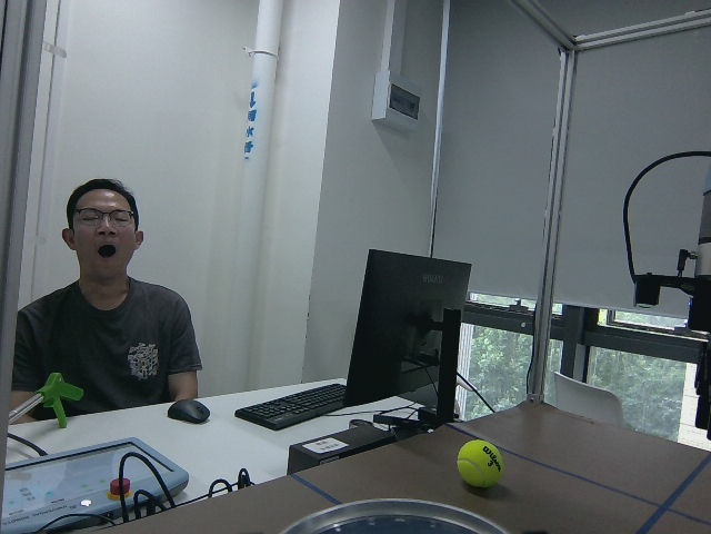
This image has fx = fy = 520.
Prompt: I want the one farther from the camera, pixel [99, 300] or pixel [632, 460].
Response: The farther one is pixel [99, 300].

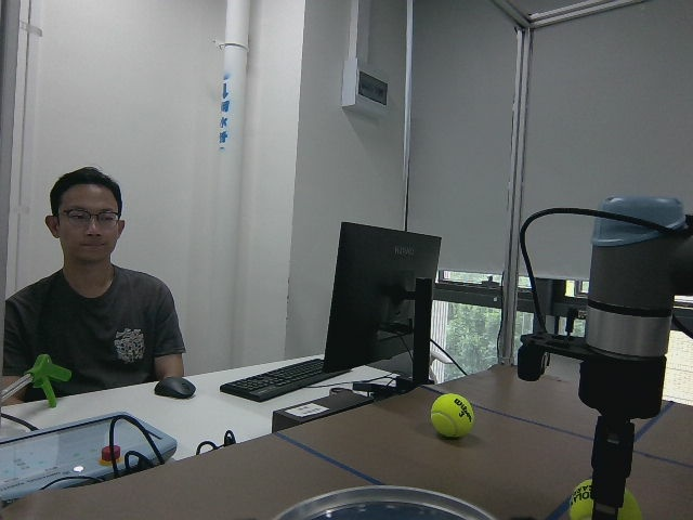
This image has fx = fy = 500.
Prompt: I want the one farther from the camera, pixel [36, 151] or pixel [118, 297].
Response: The farther one is pixel [36, 151].

